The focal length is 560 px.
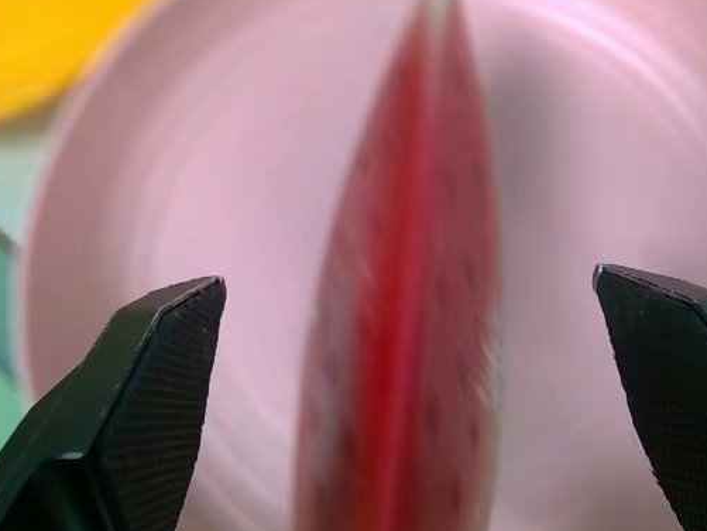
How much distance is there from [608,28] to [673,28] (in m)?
0.02

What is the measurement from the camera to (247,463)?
0.14 m

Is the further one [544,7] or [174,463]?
[544,7]

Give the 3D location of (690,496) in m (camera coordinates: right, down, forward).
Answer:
(0.046, 0.032, 0.075)

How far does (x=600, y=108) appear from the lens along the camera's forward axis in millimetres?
156

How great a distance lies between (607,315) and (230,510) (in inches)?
3.95

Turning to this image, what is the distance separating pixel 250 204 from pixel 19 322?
0.228 ft

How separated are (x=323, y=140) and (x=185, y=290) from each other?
8.5 centimetres

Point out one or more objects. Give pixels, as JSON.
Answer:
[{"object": "wedge", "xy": [409, 383]}]

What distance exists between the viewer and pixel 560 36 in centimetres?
16.1

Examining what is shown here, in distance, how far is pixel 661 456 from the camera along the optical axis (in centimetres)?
8.2

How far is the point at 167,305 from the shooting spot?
0.262 ft

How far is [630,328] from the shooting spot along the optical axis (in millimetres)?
91

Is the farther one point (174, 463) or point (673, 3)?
point (673, 3)

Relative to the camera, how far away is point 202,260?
15.6 cm

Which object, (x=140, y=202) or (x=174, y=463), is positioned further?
(x=140, y=202)

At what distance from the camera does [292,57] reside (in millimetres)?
166

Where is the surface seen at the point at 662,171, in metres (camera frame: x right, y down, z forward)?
(0.085, -0.026, 0.151)
